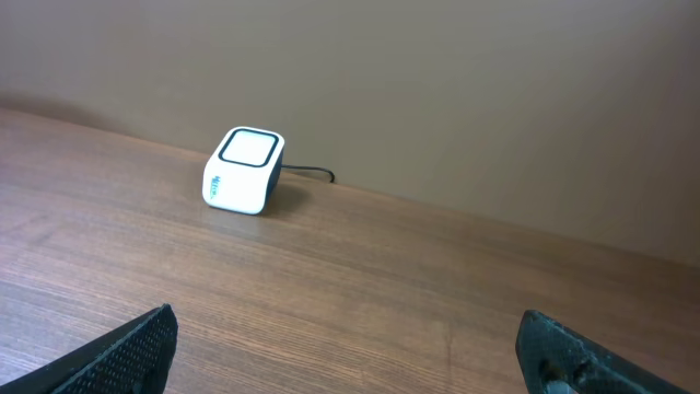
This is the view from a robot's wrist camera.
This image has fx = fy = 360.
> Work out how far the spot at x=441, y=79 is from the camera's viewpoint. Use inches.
It's 21.4 inches away.
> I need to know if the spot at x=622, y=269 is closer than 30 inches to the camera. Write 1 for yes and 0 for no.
1
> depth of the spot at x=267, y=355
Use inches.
I'd estimate 11.7 inches.
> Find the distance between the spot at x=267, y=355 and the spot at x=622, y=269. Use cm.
approx 54.4 centimeters
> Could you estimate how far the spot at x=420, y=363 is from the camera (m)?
Looks like 0.316 meters.
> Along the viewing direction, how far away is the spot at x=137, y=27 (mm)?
The spot at x=137, y=27 sits about 599 millimeters away.
